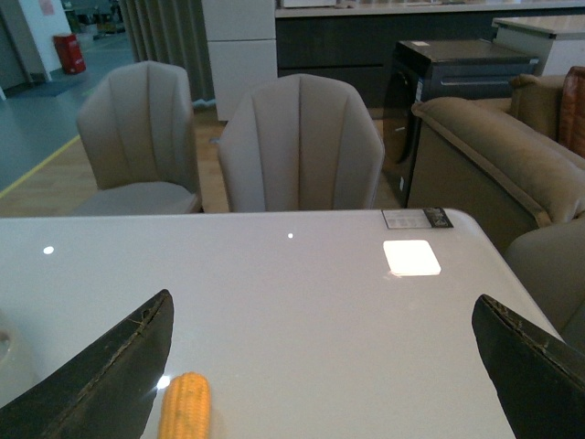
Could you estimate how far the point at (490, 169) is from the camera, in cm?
122.6
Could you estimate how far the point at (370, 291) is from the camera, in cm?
61.6
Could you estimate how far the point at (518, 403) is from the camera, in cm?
8.2
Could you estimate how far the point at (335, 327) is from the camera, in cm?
54.7
